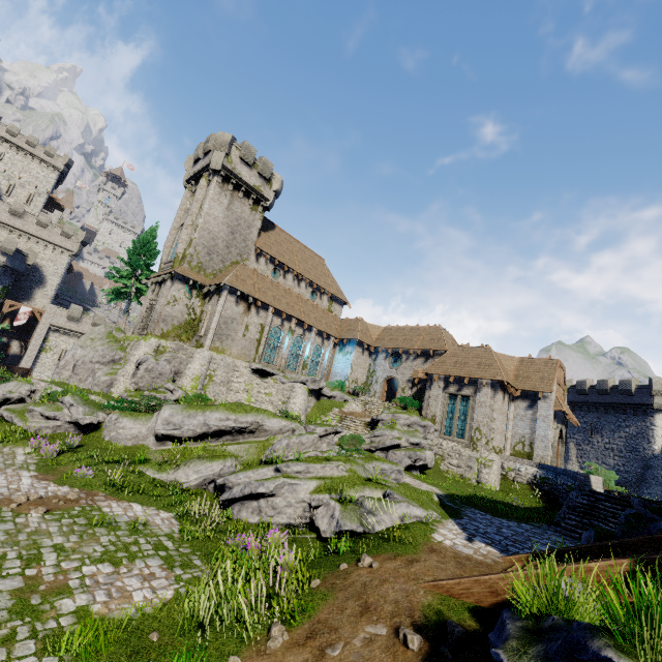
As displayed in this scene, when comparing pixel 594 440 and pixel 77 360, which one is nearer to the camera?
pixel 77 360

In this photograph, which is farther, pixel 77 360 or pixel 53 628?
pixel 77 360

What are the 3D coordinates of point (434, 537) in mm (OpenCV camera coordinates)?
(2959, 5874, 9422)

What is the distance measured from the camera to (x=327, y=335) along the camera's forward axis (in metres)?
37.6

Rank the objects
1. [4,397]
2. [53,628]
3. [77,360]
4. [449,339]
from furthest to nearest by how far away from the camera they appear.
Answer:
[449,339] > [77,360] > [4,397] > [53,628]

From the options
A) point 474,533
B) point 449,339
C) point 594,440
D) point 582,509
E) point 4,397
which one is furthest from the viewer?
point 594,440

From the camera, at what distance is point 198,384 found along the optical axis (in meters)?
25.3

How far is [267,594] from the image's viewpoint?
7.51m

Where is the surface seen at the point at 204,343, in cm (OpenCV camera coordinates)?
(-1049, 107, 2739)

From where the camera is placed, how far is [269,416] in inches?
701

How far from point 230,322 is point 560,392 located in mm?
28825

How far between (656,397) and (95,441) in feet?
165

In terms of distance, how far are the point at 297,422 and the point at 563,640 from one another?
15834 millimetres

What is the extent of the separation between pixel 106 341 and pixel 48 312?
2425 cm

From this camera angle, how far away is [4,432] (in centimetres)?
1505

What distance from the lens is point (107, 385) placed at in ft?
82.3

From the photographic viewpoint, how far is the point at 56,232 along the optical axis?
50.1m

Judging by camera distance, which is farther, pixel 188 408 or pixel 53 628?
pixel 188 408

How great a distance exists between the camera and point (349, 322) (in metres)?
40.0

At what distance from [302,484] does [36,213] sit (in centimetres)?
7278

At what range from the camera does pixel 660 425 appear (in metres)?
35.3

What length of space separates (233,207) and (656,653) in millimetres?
35192

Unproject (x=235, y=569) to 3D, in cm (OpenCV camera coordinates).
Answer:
(-260, 647, 898)
